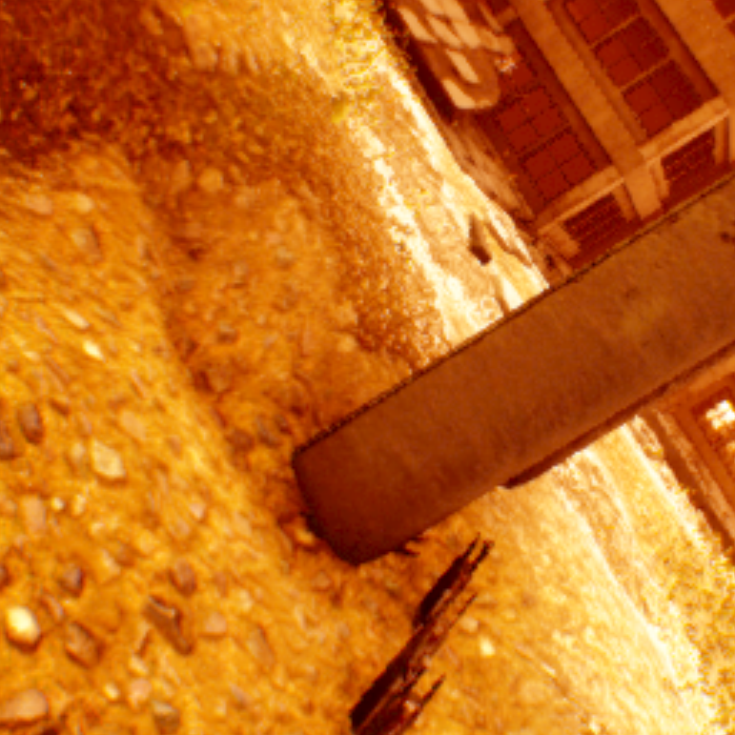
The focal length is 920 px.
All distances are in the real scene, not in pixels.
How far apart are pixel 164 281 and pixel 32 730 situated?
421 centimetres

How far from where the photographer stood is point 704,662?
43.3 feet

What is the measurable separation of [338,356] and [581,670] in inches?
164

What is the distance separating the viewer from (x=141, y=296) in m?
7.97

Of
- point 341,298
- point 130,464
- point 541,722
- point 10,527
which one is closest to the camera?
point 10,527

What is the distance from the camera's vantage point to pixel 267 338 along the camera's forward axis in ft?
30.5

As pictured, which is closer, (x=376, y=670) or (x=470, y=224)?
(x=376, y=670)

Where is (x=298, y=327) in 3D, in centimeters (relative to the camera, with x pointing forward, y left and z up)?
(957, 60, 45)

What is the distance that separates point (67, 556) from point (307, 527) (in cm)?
299

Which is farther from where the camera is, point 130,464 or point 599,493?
point 599,493

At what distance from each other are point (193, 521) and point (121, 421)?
87 centimetres

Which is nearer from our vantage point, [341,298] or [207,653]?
[207,653]

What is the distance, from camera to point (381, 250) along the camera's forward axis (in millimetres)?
10661

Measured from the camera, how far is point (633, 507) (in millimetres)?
14533

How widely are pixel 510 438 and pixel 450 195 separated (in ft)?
26.9

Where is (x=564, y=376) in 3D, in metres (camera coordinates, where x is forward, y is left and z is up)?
(7.58, -1.69, -0.06)

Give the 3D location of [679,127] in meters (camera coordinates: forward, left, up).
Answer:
(20.20, -7.37, 5.69)

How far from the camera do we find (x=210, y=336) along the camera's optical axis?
29.0 ft

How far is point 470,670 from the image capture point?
8.94m

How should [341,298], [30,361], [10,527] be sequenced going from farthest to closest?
[341,298] → [30,361] → [10,527]

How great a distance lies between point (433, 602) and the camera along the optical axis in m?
8.74

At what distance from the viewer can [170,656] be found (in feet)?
20.3

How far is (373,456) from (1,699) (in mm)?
3668
